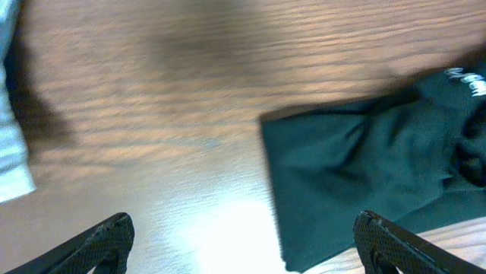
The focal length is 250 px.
1. What's the approach distance from the fingertips to the black fabric at (383, 155)? No need to be exact.
16 cm
2. Identify whether the black fabric at (383, 155) is left or right of the gripper in the image.
Right
